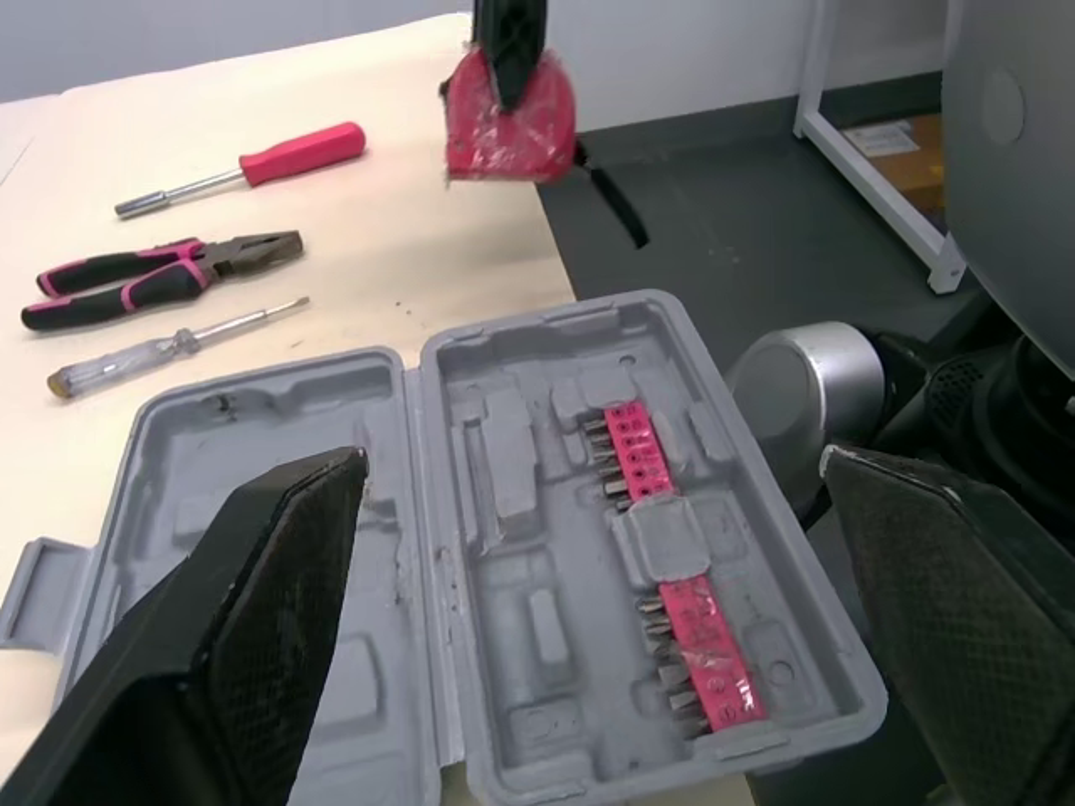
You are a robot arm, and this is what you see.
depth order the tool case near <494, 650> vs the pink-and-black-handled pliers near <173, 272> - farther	the pink-and-black-handled pliers
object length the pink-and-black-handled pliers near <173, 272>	15.7 cm
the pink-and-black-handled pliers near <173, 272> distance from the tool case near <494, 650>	29.3 cm
